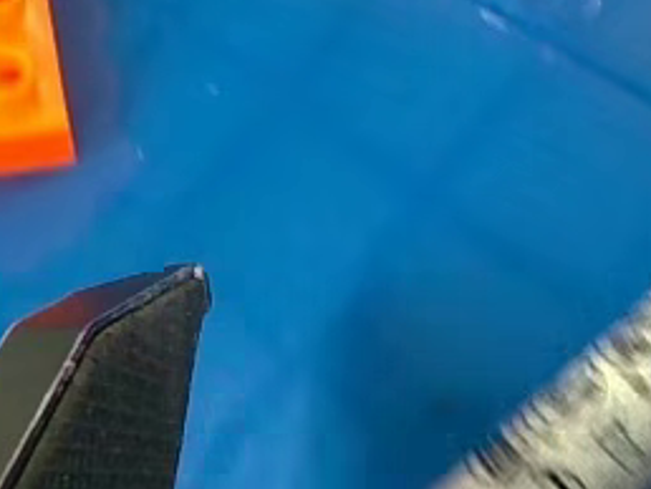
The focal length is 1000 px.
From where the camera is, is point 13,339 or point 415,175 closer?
point 13,339

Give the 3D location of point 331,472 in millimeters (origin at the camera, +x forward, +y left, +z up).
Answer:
(116, -1, -26)

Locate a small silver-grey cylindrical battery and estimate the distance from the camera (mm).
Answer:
(632, 417), 97 mm

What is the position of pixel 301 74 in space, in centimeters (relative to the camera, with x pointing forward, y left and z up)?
(13.9, 0.3, 2.4)

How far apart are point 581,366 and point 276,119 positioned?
2.12 inches

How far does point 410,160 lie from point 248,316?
2.9 cm

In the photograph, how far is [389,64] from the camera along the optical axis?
0.135 meters

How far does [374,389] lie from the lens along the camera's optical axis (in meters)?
0.118

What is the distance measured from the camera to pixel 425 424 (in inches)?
4.51

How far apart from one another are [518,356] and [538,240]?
0.58 inches

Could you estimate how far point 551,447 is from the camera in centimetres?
9.8

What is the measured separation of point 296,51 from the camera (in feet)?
0.461

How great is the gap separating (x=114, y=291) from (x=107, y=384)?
14 mm

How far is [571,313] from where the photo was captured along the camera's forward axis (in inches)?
4.48

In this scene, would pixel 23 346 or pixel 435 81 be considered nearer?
pixel 23 346

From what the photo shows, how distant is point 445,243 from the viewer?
0.123 meters

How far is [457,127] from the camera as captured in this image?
5.05 inches
